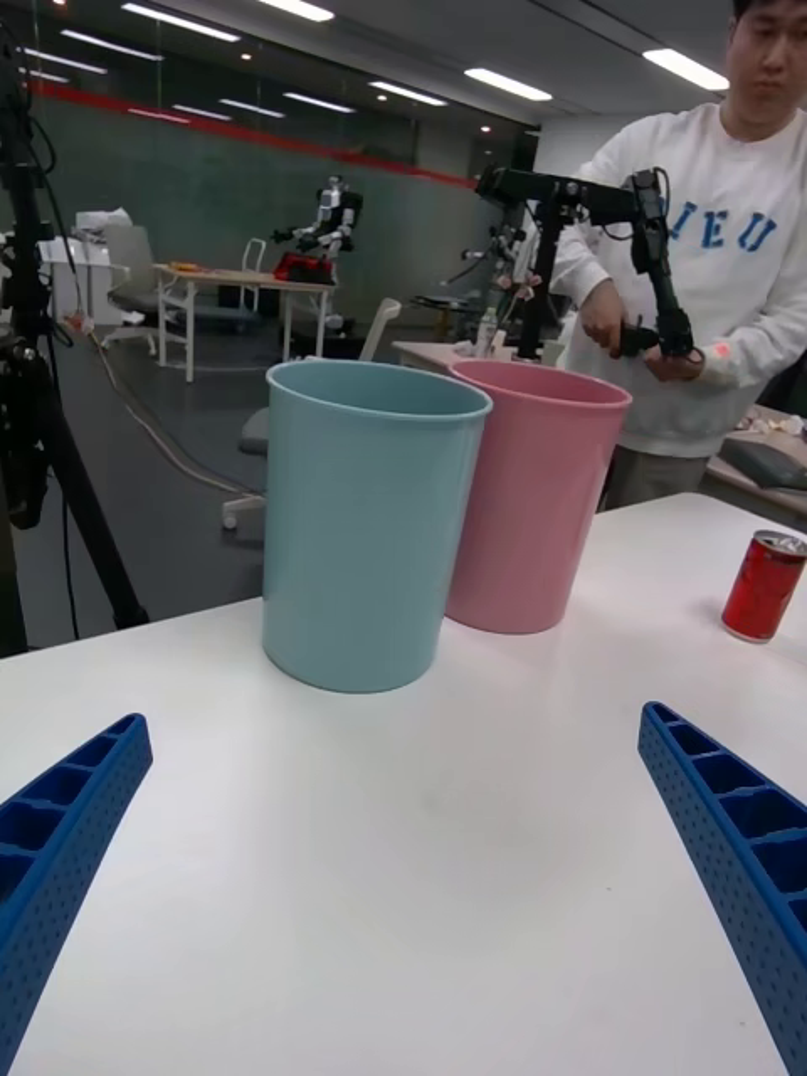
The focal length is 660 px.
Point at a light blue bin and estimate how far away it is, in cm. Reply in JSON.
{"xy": [369, 495], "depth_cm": 38.1}
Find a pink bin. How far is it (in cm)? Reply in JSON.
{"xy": [545, 458], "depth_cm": 48.3}
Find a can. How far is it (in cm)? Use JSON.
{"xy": [772, 569], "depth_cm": 59.5}
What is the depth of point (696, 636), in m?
0.617
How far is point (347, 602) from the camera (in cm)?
42.0
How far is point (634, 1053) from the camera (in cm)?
29.4
